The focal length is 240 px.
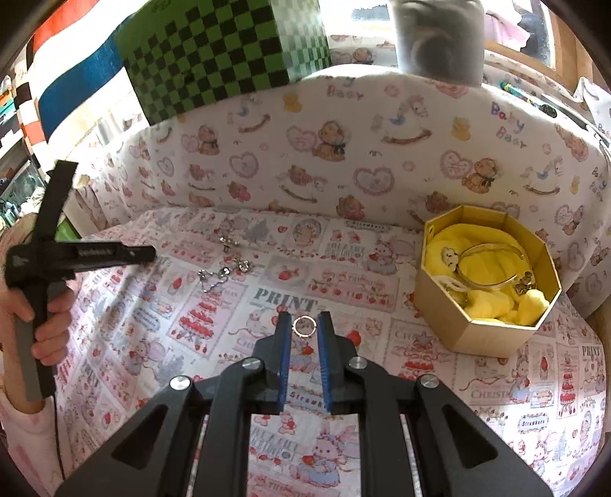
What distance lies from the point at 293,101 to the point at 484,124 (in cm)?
14.7

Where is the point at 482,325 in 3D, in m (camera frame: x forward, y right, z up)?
(0.098, 0.098, -0.037)

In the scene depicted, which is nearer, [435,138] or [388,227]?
[435,138]

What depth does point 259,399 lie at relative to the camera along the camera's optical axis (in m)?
0.065

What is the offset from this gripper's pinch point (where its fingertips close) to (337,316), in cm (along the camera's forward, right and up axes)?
(3.6, 2.3, -0.6)

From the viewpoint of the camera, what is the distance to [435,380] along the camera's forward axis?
6.4cm

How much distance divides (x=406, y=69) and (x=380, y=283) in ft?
0.586

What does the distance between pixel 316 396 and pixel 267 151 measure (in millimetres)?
206

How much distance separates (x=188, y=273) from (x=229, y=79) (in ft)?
0.600

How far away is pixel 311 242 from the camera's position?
0.723 feet

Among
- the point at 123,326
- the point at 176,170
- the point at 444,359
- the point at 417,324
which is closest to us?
the point at 444,359

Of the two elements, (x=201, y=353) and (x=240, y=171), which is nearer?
(x=201, y=353)

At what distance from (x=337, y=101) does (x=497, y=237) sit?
6.75 inches

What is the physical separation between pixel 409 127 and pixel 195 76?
17.4 centimetres

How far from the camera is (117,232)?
1.124 feet

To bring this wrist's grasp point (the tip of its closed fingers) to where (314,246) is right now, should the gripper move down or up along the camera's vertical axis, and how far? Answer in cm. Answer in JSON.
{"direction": "up", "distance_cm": 4.7}

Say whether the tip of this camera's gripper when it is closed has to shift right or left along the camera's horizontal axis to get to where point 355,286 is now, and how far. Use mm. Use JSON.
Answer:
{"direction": "right", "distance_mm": 40}

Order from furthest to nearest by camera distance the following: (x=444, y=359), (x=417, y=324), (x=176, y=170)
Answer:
1. (x=176, y=170)
2. (x=417, y=324)
3. (x=444, y=359)

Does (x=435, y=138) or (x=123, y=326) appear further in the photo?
(x=123, y=326)

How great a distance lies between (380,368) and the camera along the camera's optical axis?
75mm

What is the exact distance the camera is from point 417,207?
19.1 centimetres

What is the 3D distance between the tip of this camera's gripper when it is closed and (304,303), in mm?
48

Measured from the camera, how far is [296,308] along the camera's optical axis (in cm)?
17.6

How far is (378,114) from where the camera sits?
142 millimetres

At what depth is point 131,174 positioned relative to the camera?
0.291 metres

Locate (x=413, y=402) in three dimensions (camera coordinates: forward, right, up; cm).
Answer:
(6.2, 3.7, -4.9)

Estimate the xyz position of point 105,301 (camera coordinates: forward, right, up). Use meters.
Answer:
(0.211, -0.249, -0.055)
